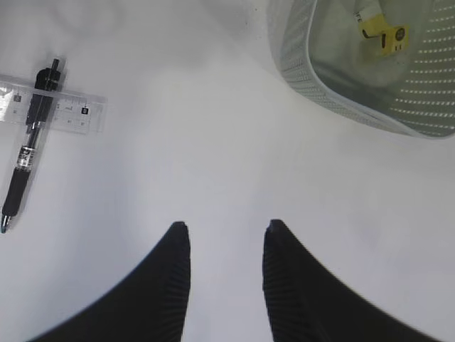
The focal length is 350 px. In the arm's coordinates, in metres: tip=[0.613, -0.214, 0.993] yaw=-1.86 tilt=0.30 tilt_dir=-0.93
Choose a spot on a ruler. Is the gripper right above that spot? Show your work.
Ruler: pixel (71, 113)
Spot straight below the gripper: (180, 145)
Gap right in the picture ≈ -0.088 m
Gap up in the picture ≈ 0.029 m
Picture right, in the arm's axes = (cos(yaw), sin(yaw)) = (cos(-1.86), sin(-1.86)) = (-0.285, -0.958)
Picture up, in the arm's axes = (-sin(yaw), cos(yaw)) = (0.958, -0.285)
Move = gap right * picture right + gap up * picture up = -0.088 * (-0.285, -0.958) + 0.029 * (0.958, -0.285) = (0.053, 0.076) m
New position = tip + move = (0.613, -0.214) + (0.053, 0.076) = (0.666, -0.138) m
Length of the move = sqrt(0.053^2 + 0.076^2) = 0.093 m
Lined up (within 0.02 m)? 0.093 >= 0.02, so no
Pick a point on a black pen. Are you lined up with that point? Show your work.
Black pen: pixel (29, 142)
Spot straight below the gripper: (180, 145)
Gap right in the picture ≈ -0.121 m
Gap up in the picture ≈ 0.007 m
Picture right, in the arm's axes = (cos(yaw), sin(yaw)) = (cos(-1.86), sin(-1.86)) = (-0.285, -0.958)
Picture up, in the arm's axes = (-sin(yaw), cos(yaw)) = (0.958, -0.285)
Move = gap right * picture right + gap up * picture up = -0.121 * (-0.285, -0.958) + 0.007 * (0.958, -0.285) = (0.041, 0.114) m
New position = tip + move = (0.613, -0.214) + (0.041, 0.114) = (0.654, -0.100) m
Length of the move = sqrt(0.041^2 + 0.114^2) = 0.121 m
Lined up (within 0.02 m)? 0.121 >= 0.02, so no
